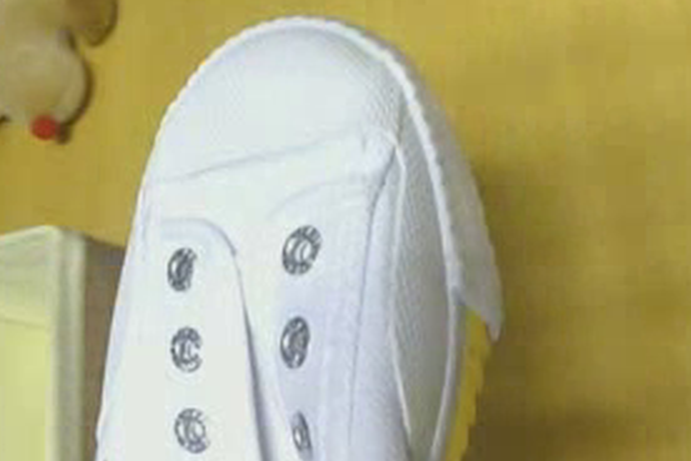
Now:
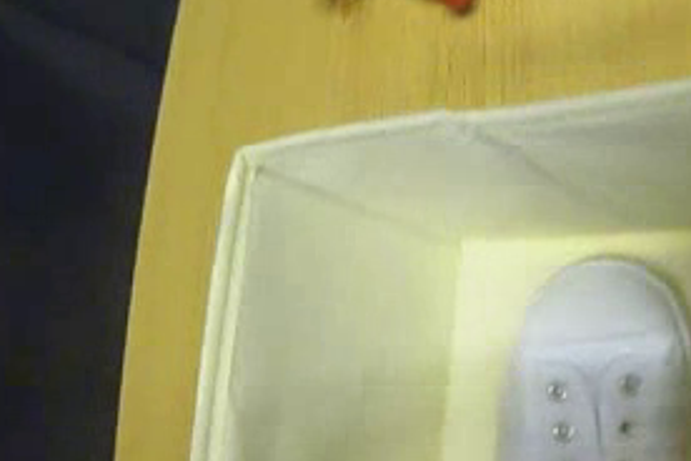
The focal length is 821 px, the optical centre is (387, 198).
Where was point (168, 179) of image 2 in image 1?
out of view
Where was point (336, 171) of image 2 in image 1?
out of view
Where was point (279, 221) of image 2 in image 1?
out of view
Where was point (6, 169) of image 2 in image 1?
out of view
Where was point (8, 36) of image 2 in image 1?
out of view
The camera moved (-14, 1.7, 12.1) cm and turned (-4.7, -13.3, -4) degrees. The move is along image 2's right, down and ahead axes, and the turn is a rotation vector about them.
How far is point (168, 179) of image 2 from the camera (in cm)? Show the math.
Same point in image 1: out of view, so can't triangulate
Estimated depth ≈ 61.5 cm
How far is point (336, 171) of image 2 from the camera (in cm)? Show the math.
Same point in image 1: out of view, so can't triangulate
Estimated depth ≈ 29.5 cm
